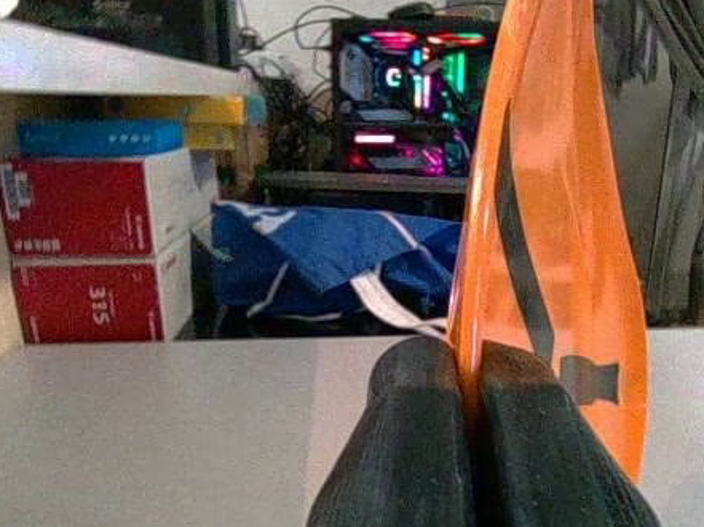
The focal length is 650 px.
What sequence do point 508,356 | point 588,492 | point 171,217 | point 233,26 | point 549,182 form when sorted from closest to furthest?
point 588,492 < point 508,356 < point 549,182 < point 171,217 < point 233,26

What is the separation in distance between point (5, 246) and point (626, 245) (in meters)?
0.696

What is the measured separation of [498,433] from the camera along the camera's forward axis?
0.227ft

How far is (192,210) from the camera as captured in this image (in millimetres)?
901

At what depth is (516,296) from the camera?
14.8 centimetres

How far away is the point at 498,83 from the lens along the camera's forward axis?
0.101m

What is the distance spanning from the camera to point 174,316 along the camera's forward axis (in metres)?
0.804

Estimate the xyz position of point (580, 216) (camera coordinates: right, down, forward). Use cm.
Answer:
(6.7, -1.4, 18.6)

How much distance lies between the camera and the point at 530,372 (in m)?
0.080

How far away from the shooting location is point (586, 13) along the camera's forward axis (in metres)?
0.159

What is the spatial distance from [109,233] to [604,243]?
0.632 meters

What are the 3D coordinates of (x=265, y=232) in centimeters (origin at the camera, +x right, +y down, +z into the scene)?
(-10.7, -3.8, 83.3)

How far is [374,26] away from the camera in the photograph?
1243 millimetres

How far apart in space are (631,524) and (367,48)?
129.9cm

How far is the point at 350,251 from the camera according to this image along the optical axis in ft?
2.759

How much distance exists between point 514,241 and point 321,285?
2.228 feet

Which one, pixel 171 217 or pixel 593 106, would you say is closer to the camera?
pixel 593 106

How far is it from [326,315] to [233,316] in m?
0.124

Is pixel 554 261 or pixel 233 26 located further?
pixel 233 26

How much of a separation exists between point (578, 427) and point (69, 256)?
2.442ft

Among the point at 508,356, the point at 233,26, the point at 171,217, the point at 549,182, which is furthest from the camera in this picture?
the point at 233,26

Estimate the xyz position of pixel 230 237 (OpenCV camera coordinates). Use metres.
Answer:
(-0.155, -0.033, 0.855)
